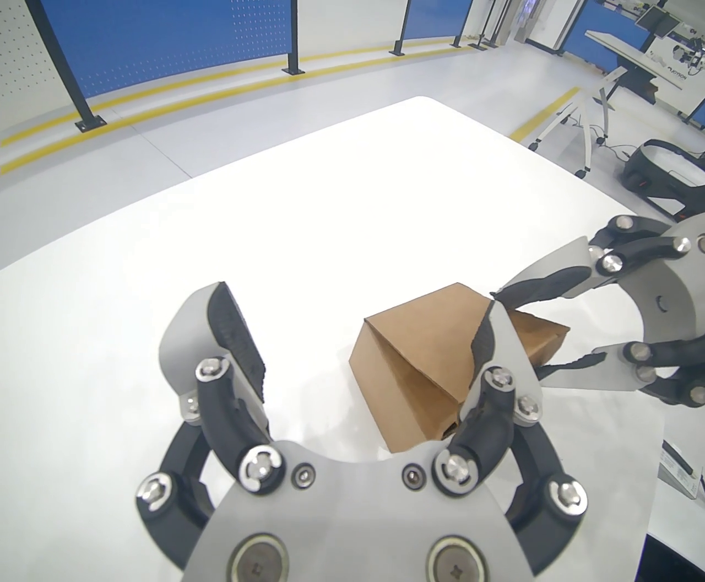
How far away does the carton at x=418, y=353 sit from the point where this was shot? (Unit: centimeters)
approx. 14 cm
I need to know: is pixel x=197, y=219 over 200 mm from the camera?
yes
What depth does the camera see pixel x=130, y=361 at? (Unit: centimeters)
approx. 20 cm
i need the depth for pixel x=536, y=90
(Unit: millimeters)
approx. 2757 mm
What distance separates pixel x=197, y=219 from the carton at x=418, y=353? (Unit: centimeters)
approx. 29 cm
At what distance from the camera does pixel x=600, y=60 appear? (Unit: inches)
approx. 142 in
